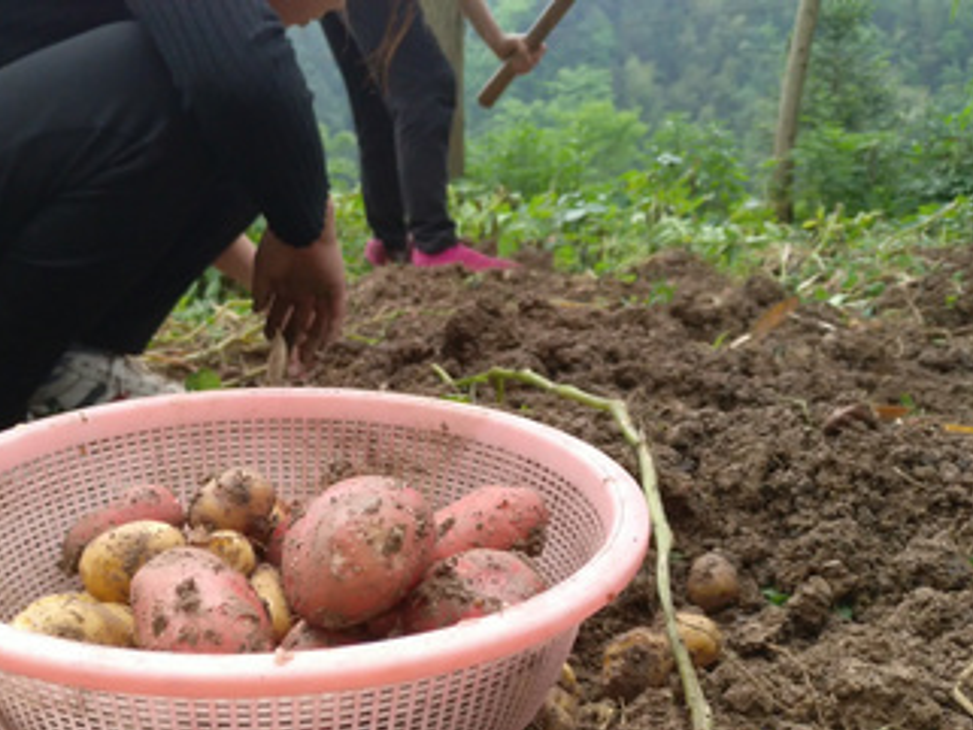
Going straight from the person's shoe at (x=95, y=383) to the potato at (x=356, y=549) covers 61 cm.
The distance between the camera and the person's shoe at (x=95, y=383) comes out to 140 cm.
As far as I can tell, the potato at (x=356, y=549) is 86 cm from the camera.
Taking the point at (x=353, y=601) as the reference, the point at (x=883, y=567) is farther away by 25 cm.
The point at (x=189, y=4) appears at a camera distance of 113 cm.
